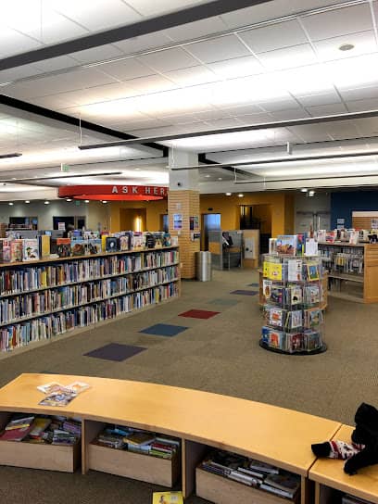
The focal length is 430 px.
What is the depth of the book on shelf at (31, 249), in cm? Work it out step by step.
Opposite edges: (31, 238), (31, 260)
Real size ≈ 32.7 cm
Size in the image = 260 − 238 = 22 px
Depth = focal length × real size / size in the image = 430 × 32.7 / 22 = 639.1 cm
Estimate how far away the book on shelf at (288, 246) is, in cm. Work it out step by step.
Opposite edges: (276, 245), (297, 245)
Real size ≈ 30.5 cm
Size in the image = 297 − 276 = 21 px
Depth = focal length × real size / size in the image = 430 × 30.5 / 21 = 624.5 cm
